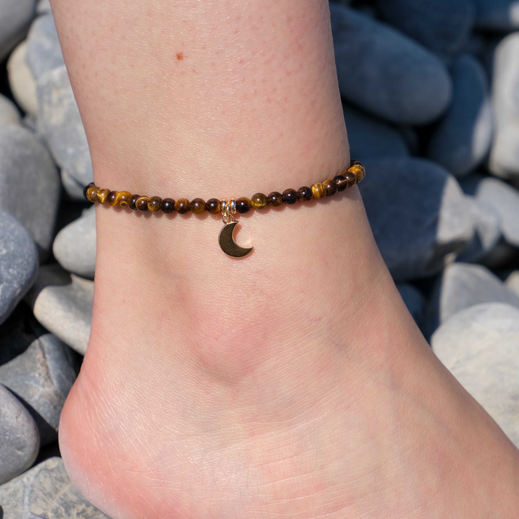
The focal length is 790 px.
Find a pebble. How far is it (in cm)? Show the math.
Location: (63, 125)
Edge pixels: (48, 72), (82, 185)
Span in the image = √((82 - 48)² + (185 - 72)²) = 118 px
True span ≈ 4.4 cm
Distance = focal length × true span / span in the image = 790 × 4.4 / 118 = 29.5 cm
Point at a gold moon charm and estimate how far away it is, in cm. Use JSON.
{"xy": [231, 242], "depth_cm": 20.3}
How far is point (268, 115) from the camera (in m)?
0.198
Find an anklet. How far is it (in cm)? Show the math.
Location: (228, 204)
Edge pixels: (85, 198), (363, 177)
Span in the image = √((363 - 85)² + (198 - 177)²) = 279 px
True span ≈ 7.2 cm
Distance = focal length × true span / span in the image = 790 × 7.2 / 279 = 20.4 cm
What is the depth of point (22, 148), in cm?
29.0
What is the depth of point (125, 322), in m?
0.218
